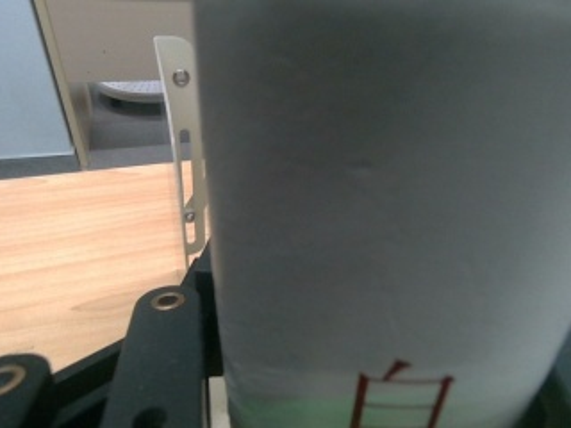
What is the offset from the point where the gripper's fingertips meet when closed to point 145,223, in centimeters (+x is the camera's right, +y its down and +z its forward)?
(-13.4, 0.1, 22.8)

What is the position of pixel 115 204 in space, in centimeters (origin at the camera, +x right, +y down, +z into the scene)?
(-15.6, -0.9, 35.7)

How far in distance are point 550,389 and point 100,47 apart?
1358 millimetres

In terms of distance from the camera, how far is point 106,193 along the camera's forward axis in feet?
1.209

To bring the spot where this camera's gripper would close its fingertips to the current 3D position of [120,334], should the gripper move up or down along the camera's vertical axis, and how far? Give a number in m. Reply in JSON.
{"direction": "down", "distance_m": 0.071}

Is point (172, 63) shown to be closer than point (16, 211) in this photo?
Yes

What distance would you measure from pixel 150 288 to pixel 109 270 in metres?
0.037

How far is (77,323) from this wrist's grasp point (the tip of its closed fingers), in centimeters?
21.6

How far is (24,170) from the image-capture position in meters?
1.248

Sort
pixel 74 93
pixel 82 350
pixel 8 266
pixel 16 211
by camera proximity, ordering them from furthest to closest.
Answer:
pixel 74 93
pixel 16 211
pixel 8 266
pixel 82 350

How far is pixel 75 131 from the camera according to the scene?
1296mm

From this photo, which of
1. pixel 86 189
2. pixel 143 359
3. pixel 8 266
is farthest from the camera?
pixel 86 189

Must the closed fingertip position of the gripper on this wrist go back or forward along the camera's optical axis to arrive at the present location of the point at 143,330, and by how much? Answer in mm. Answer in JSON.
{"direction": "back", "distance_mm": 43}

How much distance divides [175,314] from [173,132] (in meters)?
0.178

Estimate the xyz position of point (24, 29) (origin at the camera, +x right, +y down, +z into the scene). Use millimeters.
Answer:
(-710, -502, 1059)

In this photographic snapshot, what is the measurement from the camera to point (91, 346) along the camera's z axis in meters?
0.244

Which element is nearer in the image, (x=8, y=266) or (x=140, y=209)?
(x=8, y=266)

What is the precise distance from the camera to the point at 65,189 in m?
0.367

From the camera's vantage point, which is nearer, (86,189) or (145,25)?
(86,189)

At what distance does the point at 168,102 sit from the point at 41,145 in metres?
1.273

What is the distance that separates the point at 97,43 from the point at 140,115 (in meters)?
0.533

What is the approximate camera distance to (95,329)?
25.4cm

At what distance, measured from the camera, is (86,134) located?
1.438 m

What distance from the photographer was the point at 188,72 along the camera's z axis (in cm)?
21.9

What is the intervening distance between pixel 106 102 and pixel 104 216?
1.603 metres

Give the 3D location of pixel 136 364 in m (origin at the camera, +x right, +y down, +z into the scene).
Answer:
(-0.024, 0.024, 0.063)

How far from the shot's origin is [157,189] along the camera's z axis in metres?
0.382
